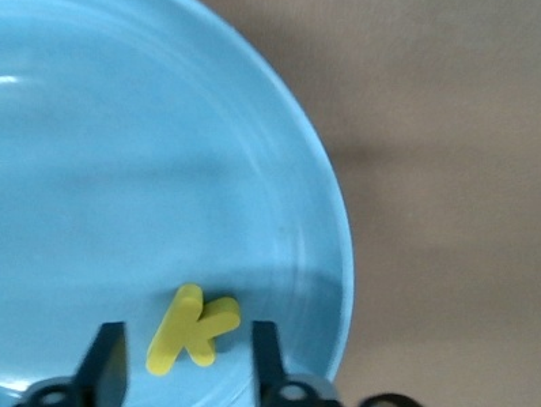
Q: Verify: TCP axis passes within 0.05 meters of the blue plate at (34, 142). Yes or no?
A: No.
